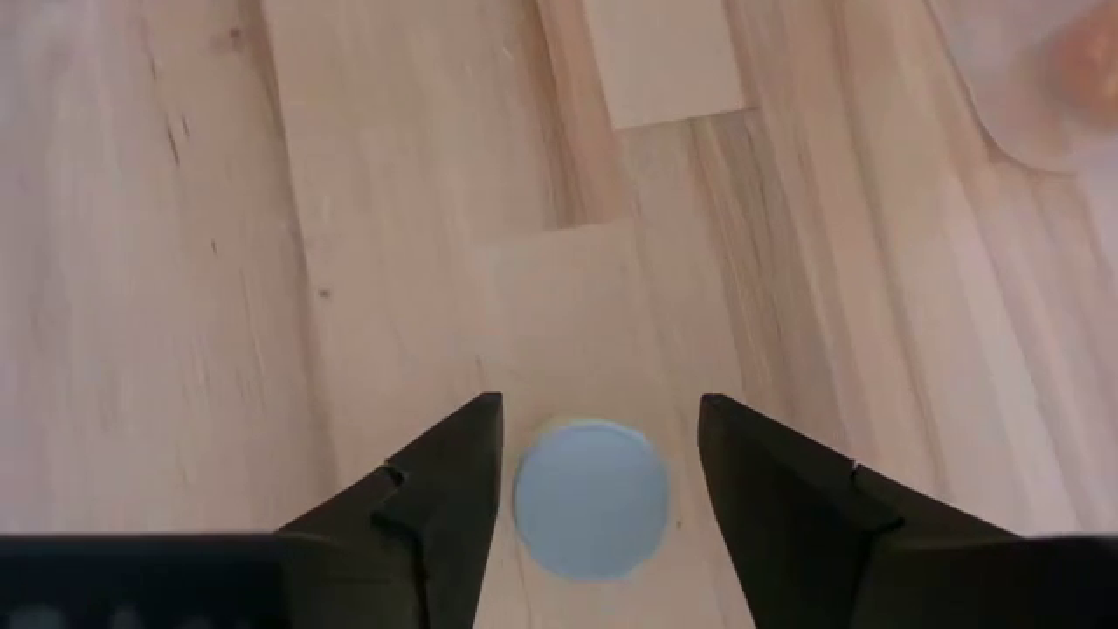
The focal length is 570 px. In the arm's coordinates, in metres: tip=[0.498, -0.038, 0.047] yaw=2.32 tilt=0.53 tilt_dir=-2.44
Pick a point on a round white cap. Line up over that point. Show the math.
Round white cap: pixel (593, 498)
Going straight down, the gripper lands at: (609, 414)
Offset right in the image ≈ -0.004 m
Offset up in the image ≈ -0.014 m
Image right, in the arm's axes = (cos(yaw), sin(yaw)) = (cos(2.32), sin(2.32)) = (-0.681, 0.732)
Image up, in the arm's axes = (-sin(yaw), cos(yaw)) = (-0.732, -0.681)
Move = offset right · image right + offset up · image up = -0.004 · (-0.681, 0.732) + (-0.014) · (-0.732, -0.681) = (0.013, 0.007) m
New position = tip + move = (0.498, -0.038) + (0.013, 0.007) = (0.511, -0.031) m
Length of the move = √(0.013² + 0.007²) = 0.015 m
Lined up before moving (within 0.02 m)? 0.015 < 0.02, so yes
